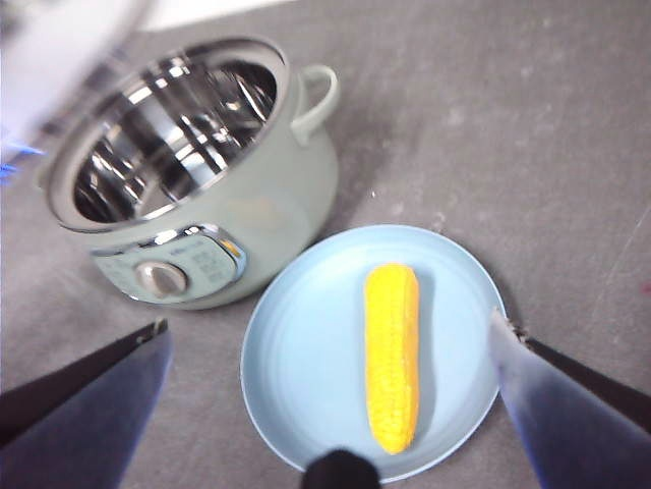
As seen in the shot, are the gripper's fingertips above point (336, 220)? No
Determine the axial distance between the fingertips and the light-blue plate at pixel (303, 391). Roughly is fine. 17 cm
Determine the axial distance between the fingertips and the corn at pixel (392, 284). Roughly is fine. 19 cm
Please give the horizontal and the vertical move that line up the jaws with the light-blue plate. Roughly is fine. Left: 2 cm, down: 16 cm
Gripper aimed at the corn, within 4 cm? No
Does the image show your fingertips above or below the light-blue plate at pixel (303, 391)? Above
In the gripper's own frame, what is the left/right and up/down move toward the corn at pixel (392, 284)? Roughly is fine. Right: 4 cm, down: 8 cm
